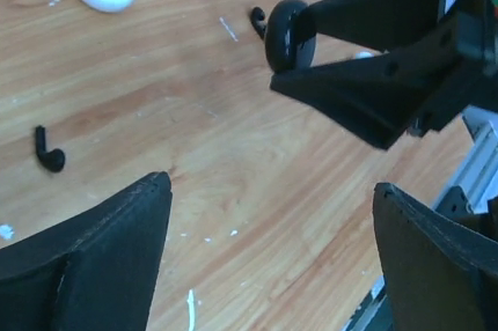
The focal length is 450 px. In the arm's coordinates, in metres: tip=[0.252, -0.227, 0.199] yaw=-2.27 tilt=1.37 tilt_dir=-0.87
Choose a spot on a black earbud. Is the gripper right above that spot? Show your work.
Black earbud: at (52, 161)
Where the gripper would land: (77, 255)
Error right in the picture ≈ -0.028 m
Error up in the picture ≈ 0.052 m
Picture right, in the arm's axes = (cos(yaw), sin(yaw)) = (cos(-2.27), sin(-2.27)) = (-0.644, -0.765)
Picture up, in the arm's axes = (-sin(yaw), cos(yaw)) = (0.765, -0.644)
Move = error right × picture right + error up × picture up = -0.028 × (-0.644, -0.765) + 0.052 × (0.765, -0.644) = (0.058, -0.012) m
Goal = tip + move = (0.252, -0.227) + (0.058, -0.012) = (0.310, -0.239) m
Length of the move = √(0.058² + (-0.012)²) = 0.059 m
Lined up (within 0.02 m)? 0.059 ≥ 0.02, so no
